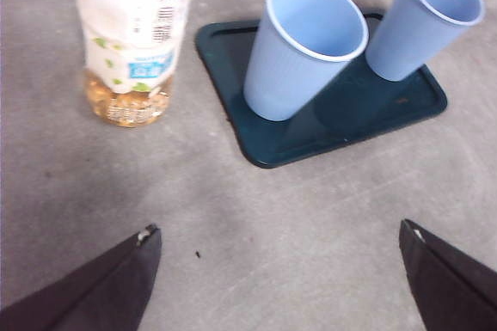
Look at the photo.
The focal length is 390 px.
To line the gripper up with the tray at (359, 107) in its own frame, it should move 8.2 centimetres right and 4.1 centimetres down.
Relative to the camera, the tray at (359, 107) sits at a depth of 41.3 centimetres.
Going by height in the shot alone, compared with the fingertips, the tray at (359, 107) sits higher.
